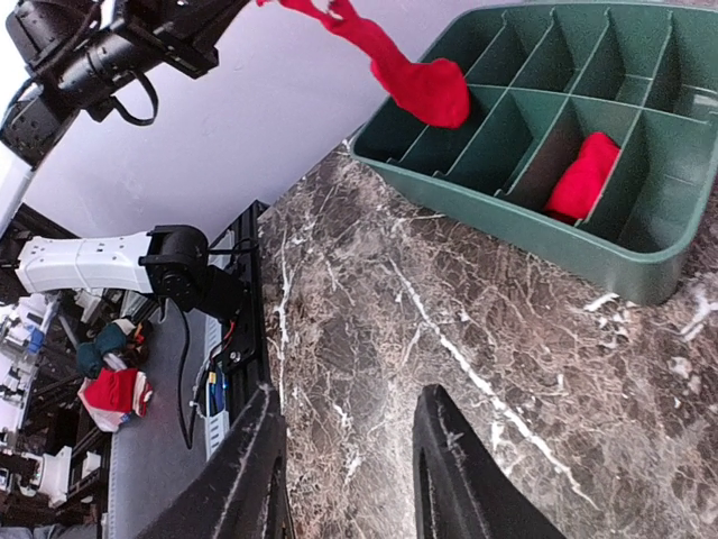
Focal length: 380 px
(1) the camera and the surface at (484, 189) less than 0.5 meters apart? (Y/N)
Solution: Y
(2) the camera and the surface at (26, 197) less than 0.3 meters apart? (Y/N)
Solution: N
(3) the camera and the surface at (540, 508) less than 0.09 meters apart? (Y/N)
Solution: N
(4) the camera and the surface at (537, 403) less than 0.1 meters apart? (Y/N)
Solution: N
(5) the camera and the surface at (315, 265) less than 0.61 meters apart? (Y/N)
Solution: Y
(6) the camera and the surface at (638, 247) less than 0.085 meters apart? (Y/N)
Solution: N
